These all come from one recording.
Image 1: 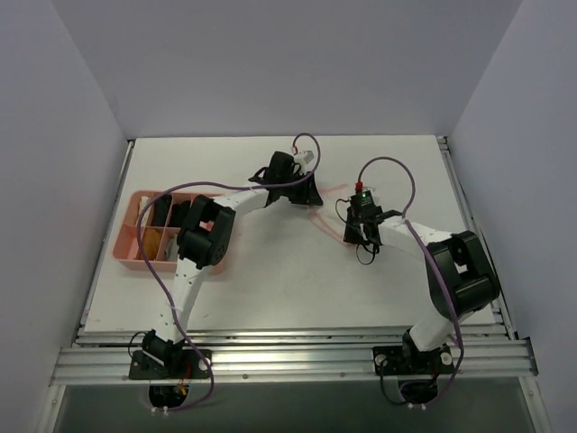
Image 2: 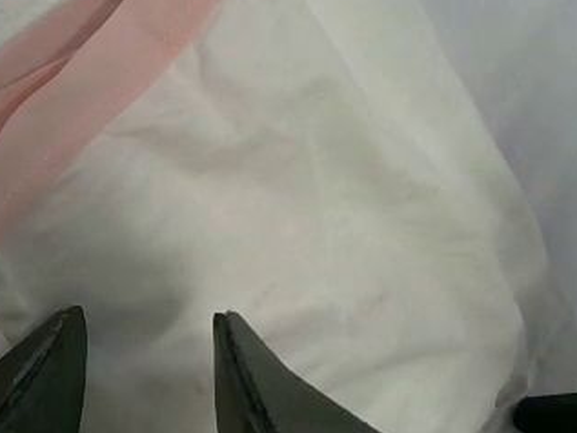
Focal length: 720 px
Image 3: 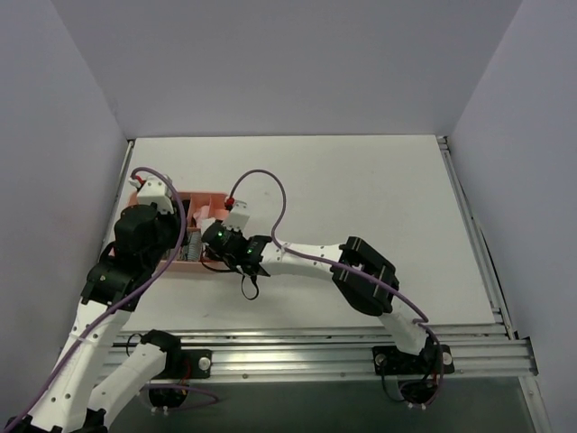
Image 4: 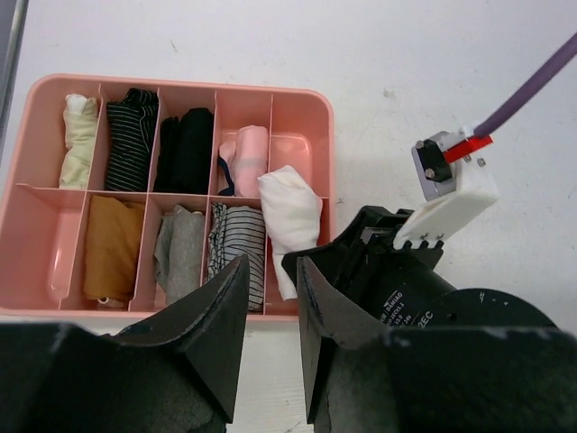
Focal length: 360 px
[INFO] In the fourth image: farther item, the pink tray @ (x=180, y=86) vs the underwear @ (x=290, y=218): The pink tray.
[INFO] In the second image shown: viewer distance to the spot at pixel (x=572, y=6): 30.0 centimeters.
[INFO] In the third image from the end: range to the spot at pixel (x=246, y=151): 17.8 centimeters.
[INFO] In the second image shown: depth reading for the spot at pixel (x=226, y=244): 17.3 centimeters.
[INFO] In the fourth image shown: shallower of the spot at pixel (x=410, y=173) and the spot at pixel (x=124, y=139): The spot at pixel (x=124, y=139).
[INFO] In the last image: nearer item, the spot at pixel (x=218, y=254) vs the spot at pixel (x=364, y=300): The spot at pixel (x=364, y=300).
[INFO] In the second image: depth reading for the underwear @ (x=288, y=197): 18.9 centimeters.
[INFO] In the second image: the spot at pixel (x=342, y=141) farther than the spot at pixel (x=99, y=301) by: 4.8 centimeters.
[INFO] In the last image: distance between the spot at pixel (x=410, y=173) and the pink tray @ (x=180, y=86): 29.2 centimeters.
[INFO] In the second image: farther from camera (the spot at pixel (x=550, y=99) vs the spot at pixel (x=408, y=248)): The spot at pixel (x=550, y=99).
